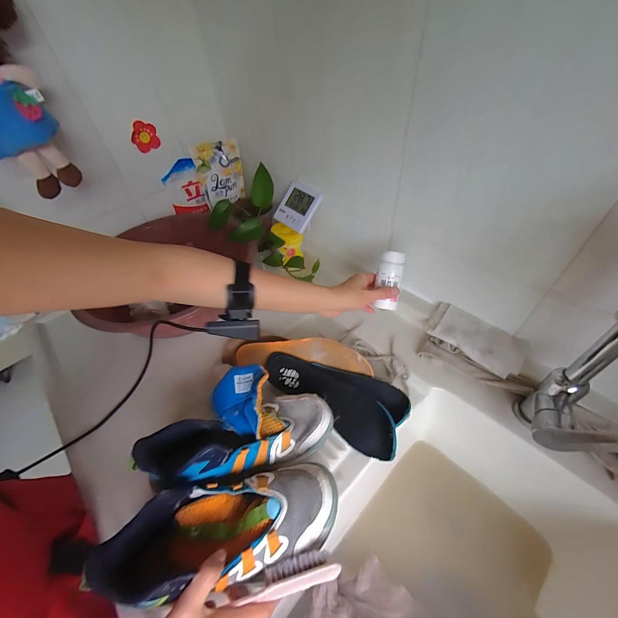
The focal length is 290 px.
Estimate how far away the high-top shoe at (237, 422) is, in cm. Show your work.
Opposite edges: (133, 466), (328, 405)
Actual size across the line of sight ~ 26.7 cm
Apparent size = sqrt((328 - 133)**2 + (466 - 405)**2) = 204 px
Depth = focal length * actual size / apparent size = 290 * 26.7 / 204 = 38.0 cm
